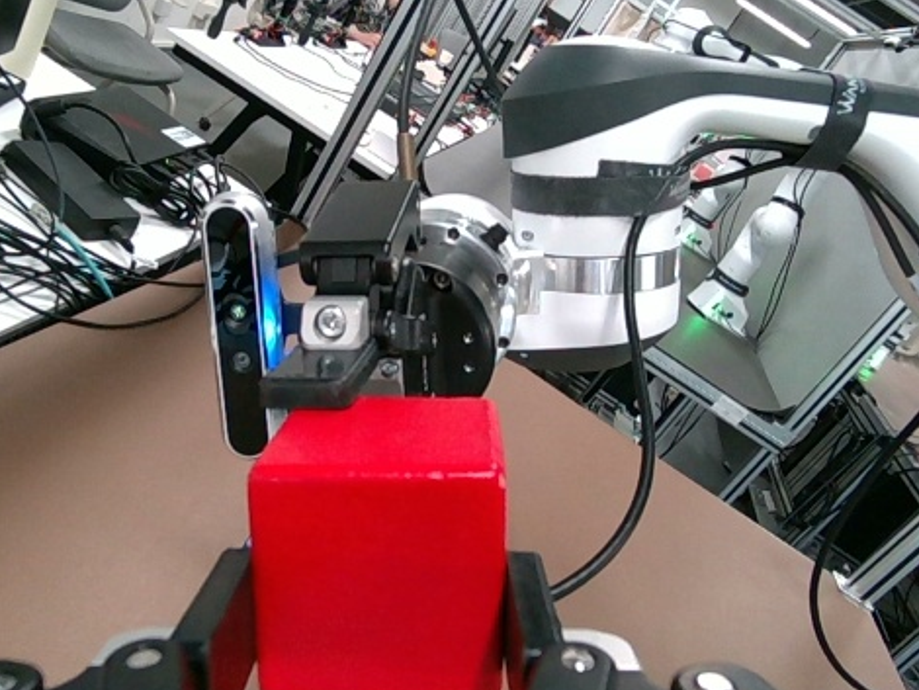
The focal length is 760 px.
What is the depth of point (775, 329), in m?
2.567
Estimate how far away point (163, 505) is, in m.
0.680
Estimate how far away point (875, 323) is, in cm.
204.5
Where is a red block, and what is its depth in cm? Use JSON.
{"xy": [378, 497], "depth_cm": 14.3}
